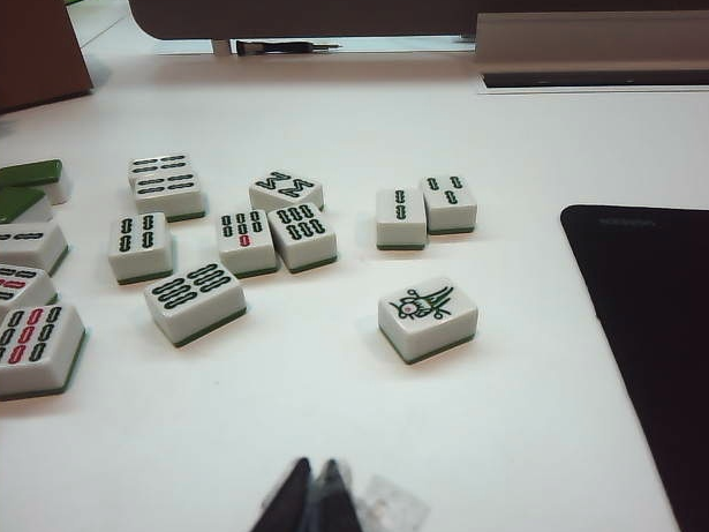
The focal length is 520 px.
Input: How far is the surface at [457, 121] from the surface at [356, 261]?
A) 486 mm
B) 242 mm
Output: B)
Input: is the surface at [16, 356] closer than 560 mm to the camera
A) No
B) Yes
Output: B)
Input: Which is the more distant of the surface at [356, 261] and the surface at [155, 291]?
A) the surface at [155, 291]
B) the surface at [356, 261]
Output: B)
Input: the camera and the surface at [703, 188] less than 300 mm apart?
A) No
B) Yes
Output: A)
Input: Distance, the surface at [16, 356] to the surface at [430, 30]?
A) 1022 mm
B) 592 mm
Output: B)
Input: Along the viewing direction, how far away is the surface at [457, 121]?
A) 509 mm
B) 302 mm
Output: A)
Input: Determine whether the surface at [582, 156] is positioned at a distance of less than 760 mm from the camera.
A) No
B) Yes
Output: B)
